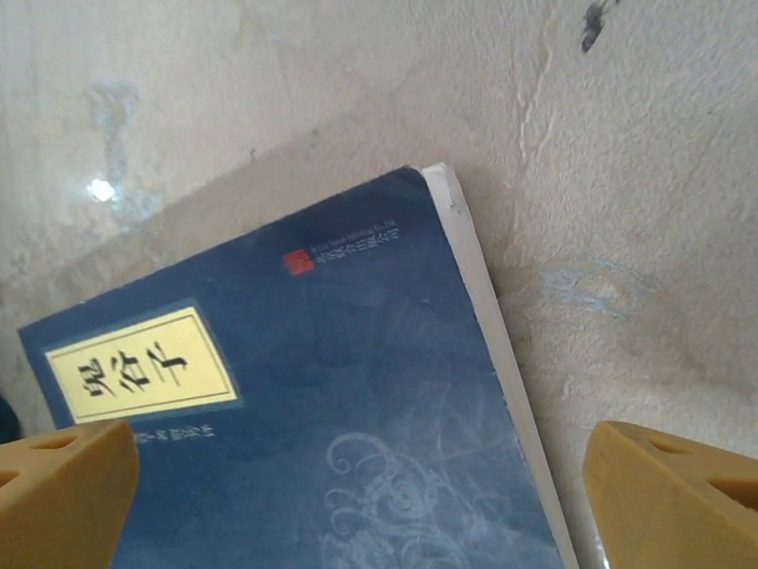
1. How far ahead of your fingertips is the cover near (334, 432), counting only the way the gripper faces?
Close to 25 millimetres.
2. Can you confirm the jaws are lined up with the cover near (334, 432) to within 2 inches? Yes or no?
yes
